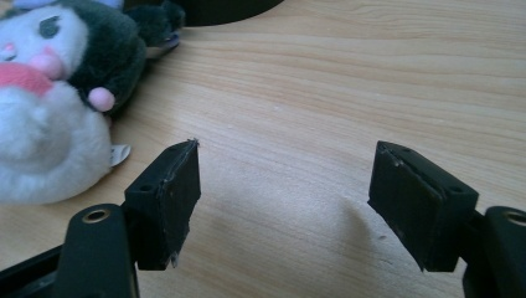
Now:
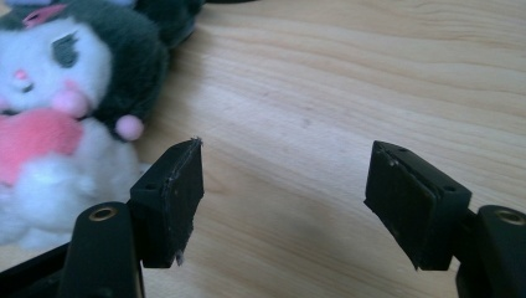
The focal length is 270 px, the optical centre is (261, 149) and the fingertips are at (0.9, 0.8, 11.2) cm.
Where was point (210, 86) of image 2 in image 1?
[187, 83]
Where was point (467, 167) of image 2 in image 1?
[442, 137]
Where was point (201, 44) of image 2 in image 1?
[182, 54]
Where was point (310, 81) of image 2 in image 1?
[281, 75]
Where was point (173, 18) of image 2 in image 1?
[152, 19]
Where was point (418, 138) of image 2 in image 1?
[390, 115]
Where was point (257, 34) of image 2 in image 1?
[233, 44]
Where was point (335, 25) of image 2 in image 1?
[303, 34]
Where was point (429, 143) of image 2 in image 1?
[401, 119]
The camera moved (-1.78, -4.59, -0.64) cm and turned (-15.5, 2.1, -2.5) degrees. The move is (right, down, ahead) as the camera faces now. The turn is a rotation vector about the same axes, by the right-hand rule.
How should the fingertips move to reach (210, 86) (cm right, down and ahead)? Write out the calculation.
In image 1: (187, 83)
Lens distortion: small
Corrected for the turn = (187, 83) rotated by (15.5, -2.1, 2.5) degrees = (172, -7)
Parallax in y = -7 - 86 = -93 px
Pixels from centre = -7 - 149 = -156 px
Depth = (focal length · move down - pixels from centre · move ahead) / parallax = (270 · (-4.59) - (-156) · (-0.64)) / (-93) = (-1239.3 - 99.84) / (-93) = -1339.14 / (-93) = 14.4 cm
Right of the camera = (x - centre x) · depth / focal length = (210 - 261) · 14.4 / 270 = -2.7 cm
Down from the camera = (y - centre y) · depth / focal length = (86 - 149) · 14.4 / 270 = -3.4 cm
Offset = (right, down, depth) - fingertips = (-2.7, -3.4, 14.4) - (0.9, 0.8, 11.2) = (-3.6, -4.2, 3.2) cm
Between the fingers? no
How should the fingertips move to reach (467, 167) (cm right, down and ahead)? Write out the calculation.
In image 1: (442, 137)
Lens distortion: small
Corrected for the turn = (442, 137) rotated by (15.5, -2.1, 2.5) degrees = (438, 70)
Parallax in y = 70 - 167 = -97 px
Pixels from centre = 70 - 149 = -79 px
Depth = (focal length · move down - pixels from centre · move ahead) / parallax = (270 · (-4.59) - (-79) · (-0.64)) / (-97) = (-1239.3 - 50.56) / (-97) = -1289.86 / (-97) = 13.3 cm
Right of the camera = (x - centre x) · depth / focal length = (467 - 261) · 13.3 / 270 = 10.1 cm
Down from the camera = (y - centre y) · depth / focal length = (167 - 149) · 13.3 / 270 = 0.9 cm
Offset = (right, down, depth) - fingertips = (10.1, 0.9, 13.3) - (0.9, 0.8, 11.2) = (9.2, 0.1, 2.1) cm
Between the fingers? no
